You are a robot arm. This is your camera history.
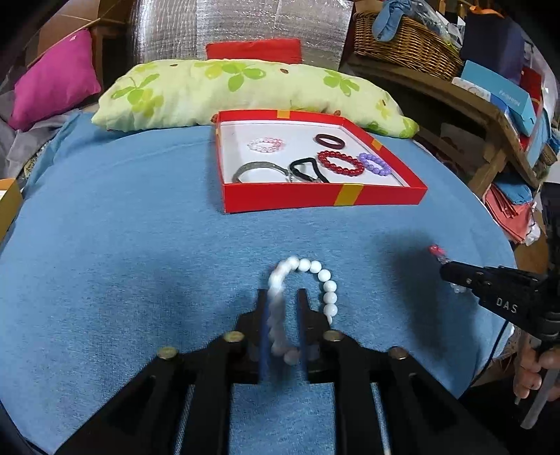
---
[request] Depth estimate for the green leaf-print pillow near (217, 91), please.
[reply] approx. 321 millimetres
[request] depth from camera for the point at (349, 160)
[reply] approx. 290 millimetres
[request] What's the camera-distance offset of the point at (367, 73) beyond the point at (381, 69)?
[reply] approx. 112 millimetres
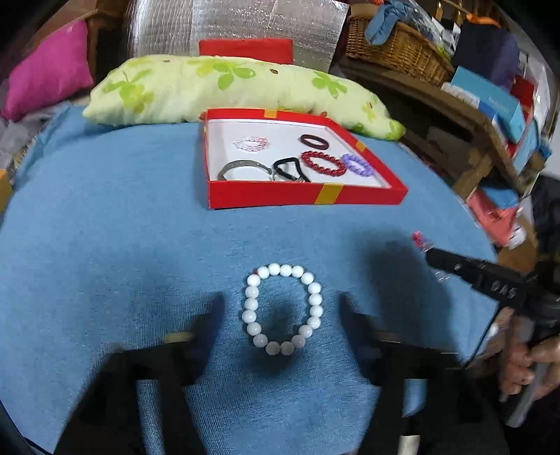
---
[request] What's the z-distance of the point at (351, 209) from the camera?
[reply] approx. 244 millimetres
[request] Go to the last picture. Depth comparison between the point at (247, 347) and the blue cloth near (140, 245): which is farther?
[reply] the blue cloth near (140, 245)
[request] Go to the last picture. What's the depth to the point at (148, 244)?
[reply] approx. 161 millimetres
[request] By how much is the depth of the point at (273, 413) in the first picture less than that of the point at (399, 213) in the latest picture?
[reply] 167 millimetres
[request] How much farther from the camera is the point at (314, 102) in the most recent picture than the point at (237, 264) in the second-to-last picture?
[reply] 223 millimetres
